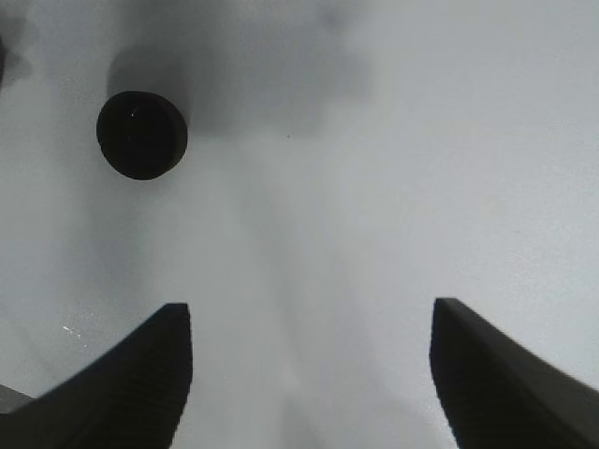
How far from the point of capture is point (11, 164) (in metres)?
0.337

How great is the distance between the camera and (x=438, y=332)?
0.114m

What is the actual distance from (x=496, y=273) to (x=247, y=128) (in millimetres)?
178

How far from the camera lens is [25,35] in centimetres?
31.0

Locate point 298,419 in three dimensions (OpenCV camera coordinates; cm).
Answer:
(-0.1, 15.6, 34.7)

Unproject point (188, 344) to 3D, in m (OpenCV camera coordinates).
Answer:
(-0.028, 0.034, 0.117)

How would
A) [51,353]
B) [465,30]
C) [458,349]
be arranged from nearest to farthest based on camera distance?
1. [458,349]
2. [465,30]
3. [51,353]

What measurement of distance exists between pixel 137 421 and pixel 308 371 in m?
0.264

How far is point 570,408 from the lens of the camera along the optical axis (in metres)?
0.070

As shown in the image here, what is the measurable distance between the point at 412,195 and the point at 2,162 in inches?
11.28

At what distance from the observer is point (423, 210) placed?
28.6 cm

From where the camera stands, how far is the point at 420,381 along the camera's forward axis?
31.9cm

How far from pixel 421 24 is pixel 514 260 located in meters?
0.148

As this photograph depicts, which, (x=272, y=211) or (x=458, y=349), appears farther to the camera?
(x=272, y=211)

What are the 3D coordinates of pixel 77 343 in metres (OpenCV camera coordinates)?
(-0.173, 0.105, 0.367)

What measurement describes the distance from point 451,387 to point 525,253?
201mm

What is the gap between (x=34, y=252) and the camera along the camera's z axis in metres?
0.356

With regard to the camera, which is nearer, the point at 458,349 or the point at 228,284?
the point at 458,349

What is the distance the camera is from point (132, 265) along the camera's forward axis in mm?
343

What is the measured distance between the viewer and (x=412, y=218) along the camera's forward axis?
28.8 cm

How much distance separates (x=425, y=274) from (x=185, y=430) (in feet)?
0.745

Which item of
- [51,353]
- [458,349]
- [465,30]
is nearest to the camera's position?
[458,349]

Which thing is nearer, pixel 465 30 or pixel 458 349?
pixel 458 349
